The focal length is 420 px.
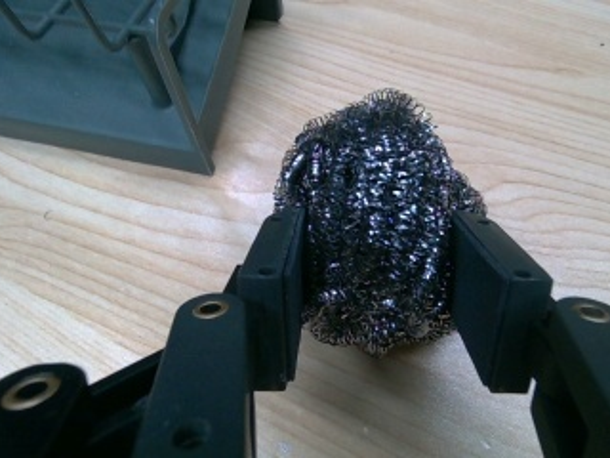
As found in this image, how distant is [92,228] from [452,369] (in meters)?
0.130

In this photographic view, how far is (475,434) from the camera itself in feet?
0.364

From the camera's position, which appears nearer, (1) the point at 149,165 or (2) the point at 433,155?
(2) the point at 433,155

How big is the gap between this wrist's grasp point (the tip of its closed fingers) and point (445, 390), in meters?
0.046

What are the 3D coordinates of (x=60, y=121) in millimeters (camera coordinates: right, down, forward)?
(-89, -40, 160)

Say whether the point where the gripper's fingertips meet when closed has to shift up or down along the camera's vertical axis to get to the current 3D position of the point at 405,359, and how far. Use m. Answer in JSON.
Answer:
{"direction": "down", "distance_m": 0.033}

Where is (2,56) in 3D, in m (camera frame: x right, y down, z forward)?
(-0.114, -0.065, 0.167)

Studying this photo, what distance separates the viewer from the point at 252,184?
156 mm

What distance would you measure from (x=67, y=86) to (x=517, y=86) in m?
0.178

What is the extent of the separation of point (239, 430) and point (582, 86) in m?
0.192

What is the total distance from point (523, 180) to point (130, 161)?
0.149 m

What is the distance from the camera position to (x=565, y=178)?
14.6 cm

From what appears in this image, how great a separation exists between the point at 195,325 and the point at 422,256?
49 millimetres

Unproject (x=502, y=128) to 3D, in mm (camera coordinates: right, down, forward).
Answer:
(79, -40, 158)

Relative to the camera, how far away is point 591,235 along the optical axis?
0.442 feet

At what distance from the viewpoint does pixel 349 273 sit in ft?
0.299

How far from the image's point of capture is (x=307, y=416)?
0.118 m

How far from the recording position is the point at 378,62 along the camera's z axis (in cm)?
18.1

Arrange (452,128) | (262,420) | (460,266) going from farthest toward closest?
(452,128), (262,420), (460,266)

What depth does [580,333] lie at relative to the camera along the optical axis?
5.9 cm

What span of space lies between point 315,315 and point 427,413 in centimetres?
4.9

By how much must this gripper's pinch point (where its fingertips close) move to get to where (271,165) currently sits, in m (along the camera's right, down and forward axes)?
(-0.031, -0.031, 0.048)

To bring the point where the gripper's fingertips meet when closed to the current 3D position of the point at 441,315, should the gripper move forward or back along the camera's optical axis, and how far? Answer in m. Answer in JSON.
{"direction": "back", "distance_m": 0.019}

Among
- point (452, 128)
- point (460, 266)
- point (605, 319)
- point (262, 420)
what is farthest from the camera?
point (452, 128)

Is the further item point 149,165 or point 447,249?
point 149,165

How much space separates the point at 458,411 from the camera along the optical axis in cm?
11.4

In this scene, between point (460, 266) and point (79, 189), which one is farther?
point (79, 189)
